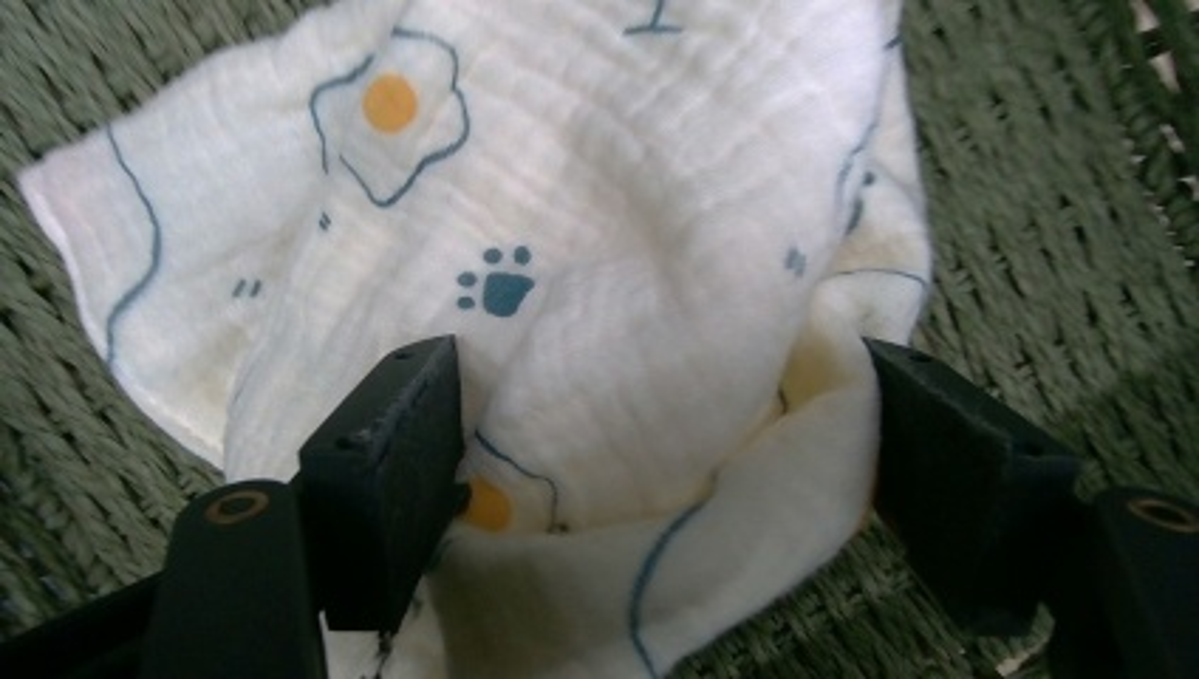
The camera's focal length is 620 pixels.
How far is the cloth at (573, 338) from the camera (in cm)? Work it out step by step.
Real span: about 14.2 cm
Edges: (91, 338), (903, 338)
Apparent span = 903 - 91 = 812 px
Depth = focal length * real span / apparent span = 620 * 14.2 / 812 = 10.8 cm
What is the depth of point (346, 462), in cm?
6.7
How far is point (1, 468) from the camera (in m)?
0.137
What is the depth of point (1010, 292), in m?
0.141
